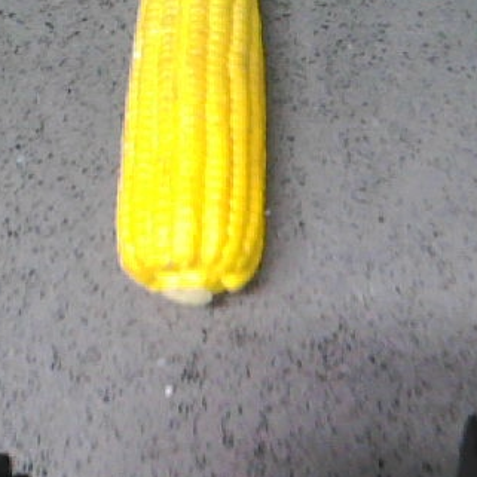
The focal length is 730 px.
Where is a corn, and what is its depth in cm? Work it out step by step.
Pixel: (195, 116)
Endpoints: (124, 130), (264, 133)
Size in the image = sqrt((264 - 124)^2 + (133 - 130)^2) = 140 px
True size: about 4.9 cm
Distance from the camera = focal length * true size / size in the image = 730 * 4.9 / 140 = 25.6 cm
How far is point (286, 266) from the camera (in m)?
0.278
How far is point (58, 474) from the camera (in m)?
0.255
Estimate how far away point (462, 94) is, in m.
0.301
